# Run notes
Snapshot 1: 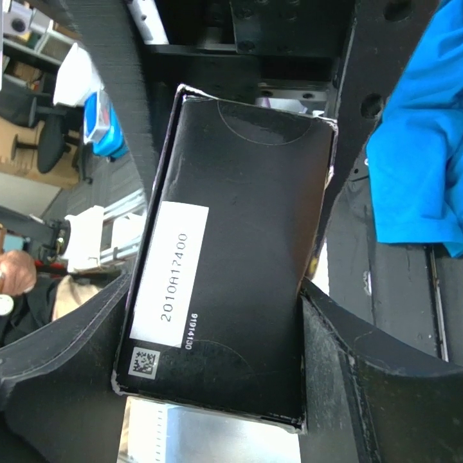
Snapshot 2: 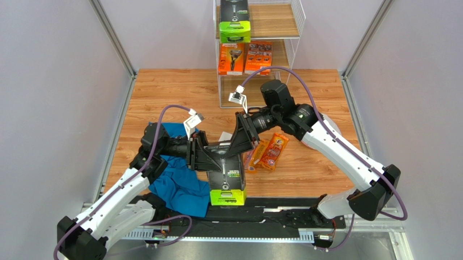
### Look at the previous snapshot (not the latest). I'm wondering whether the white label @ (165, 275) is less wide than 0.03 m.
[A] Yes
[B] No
[A] Yes

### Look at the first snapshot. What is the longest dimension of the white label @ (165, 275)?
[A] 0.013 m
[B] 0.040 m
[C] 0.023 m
[B] 0.040 m

